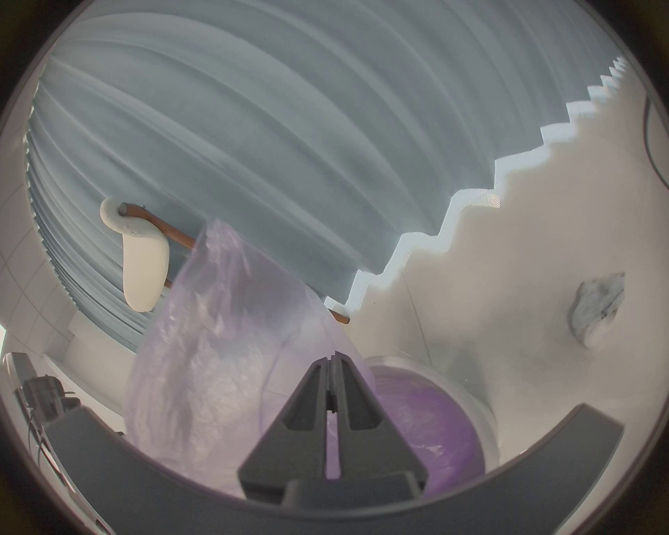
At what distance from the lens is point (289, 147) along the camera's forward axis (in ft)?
1.26

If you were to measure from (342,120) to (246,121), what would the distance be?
22.9 cm

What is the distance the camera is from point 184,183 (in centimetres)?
38.4

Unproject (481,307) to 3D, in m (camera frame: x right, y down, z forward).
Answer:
(0.310, 0.083, 0.312)

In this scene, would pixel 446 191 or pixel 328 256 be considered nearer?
pixel 446 191

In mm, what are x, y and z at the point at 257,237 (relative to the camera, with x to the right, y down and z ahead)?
(-224, -90, 502)

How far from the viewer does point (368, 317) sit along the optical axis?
0.57 m

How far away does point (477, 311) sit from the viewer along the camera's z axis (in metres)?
0.32

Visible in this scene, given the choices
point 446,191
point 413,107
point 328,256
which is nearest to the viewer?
point 413,107

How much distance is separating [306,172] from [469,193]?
48.2cm

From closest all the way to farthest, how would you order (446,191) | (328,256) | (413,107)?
(413,107) → (446,191) → (328,256)

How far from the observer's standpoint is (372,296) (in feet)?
2.00

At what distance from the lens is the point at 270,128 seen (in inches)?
13.90

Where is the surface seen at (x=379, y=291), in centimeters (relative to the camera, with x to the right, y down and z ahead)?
(15.2, 7.7, 59.6)

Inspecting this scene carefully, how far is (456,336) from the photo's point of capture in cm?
32.6

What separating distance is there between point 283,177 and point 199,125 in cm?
23.7

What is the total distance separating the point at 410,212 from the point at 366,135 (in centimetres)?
23.1

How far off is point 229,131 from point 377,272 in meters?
0.56

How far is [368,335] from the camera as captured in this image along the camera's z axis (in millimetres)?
530

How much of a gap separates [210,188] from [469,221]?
0.74m

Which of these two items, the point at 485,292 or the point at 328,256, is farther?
the point at 328,256

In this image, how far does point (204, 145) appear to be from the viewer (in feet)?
0.96
